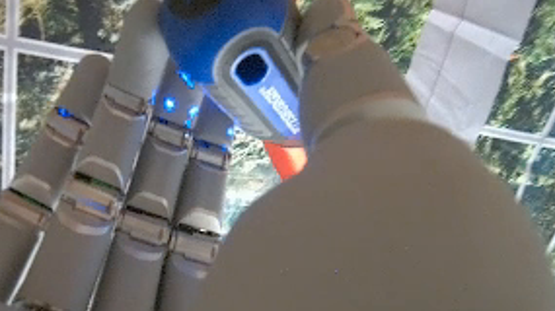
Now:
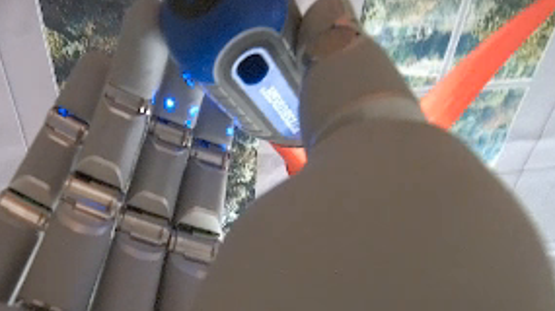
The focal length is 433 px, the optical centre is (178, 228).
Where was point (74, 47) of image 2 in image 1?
out of view
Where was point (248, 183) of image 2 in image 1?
out of view
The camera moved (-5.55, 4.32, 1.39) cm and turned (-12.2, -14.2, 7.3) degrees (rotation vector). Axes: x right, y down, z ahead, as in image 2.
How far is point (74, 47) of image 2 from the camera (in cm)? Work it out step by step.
In image 1: out of view, so can't triangulate
Depth by eye ≈ 45.1 cm
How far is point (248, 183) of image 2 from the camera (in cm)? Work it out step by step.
In image 1: out of view, so can't triangulate
Depth by eye ≈ 57.6 cm
